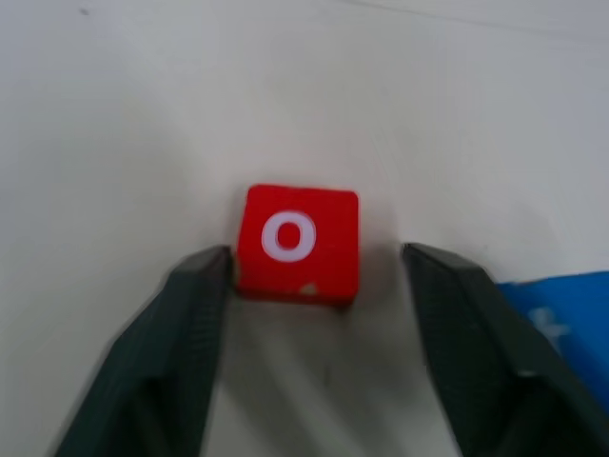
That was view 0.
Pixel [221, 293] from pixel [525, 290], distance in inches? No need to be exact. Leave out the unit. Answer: 3
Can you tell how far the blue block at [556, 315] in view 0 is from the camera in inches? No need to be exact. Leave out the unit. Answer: 3
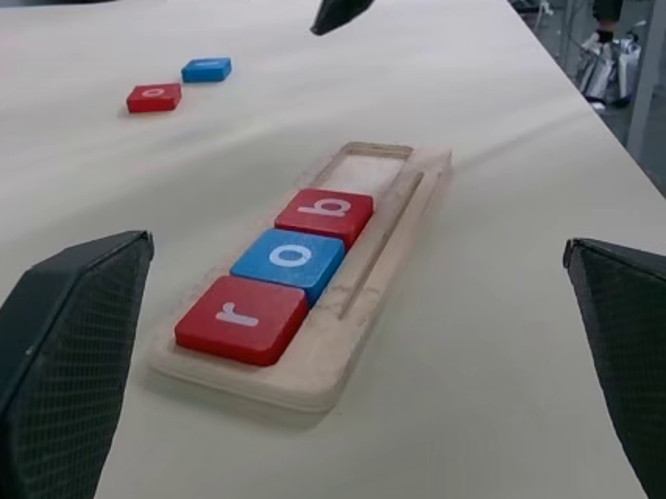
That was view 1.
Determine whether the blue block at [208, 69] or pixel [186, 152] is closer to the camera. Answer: pixel [186, 152]
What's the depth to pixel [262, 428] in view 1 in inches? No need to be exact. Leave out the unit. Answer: 7
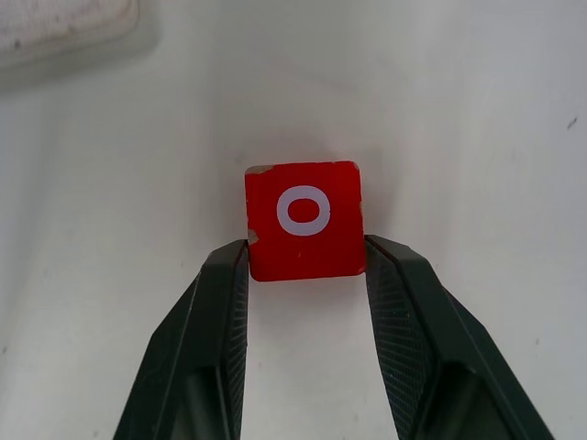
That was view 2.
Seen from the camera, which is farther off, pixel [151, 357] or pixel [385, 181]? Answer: pixel [385, 181]
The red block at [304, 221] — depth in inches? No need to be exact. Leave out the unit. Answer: 4
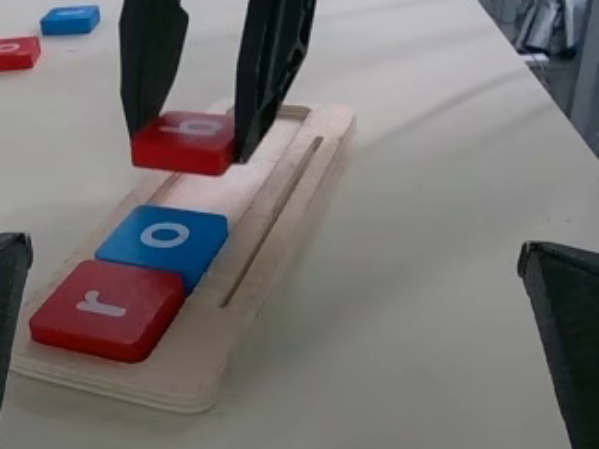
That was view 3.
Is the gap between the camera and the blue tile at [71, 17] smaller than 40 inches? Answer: Yep.
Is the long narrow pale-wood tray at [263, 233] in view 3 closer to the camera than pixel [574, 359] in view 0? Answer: Nope.
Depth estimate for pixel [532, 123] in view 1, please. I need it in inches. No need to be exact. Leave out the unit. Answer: 14
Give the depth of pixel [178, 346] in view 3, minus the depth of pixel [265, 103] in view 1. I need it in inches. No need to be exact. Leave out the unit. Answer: -8
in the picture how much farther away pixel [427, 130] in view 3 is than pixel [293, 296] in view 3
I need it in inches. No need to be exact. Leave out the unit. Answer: 4
